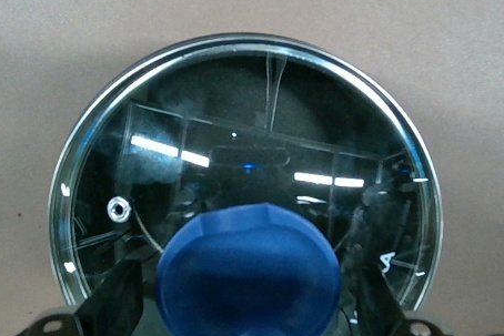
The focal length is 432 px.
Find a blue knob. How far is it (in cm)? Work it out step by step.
Position in the image: (248, 285)
Endpoints: (157, 301), (339, 270)
Span in pixels = sqrt((339 - 157)^2 + (301 - 270)^2) = 185 px
Physical span ≈ 6.2 cm
Distance from the camera = focal length * physical span / span in pixels = 432 * 6.2 / 185 = 14.5 cm
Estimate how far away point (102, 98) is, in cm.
17.8
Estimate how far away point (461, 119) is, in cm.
27.1
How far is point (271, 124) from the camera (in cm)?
21.6
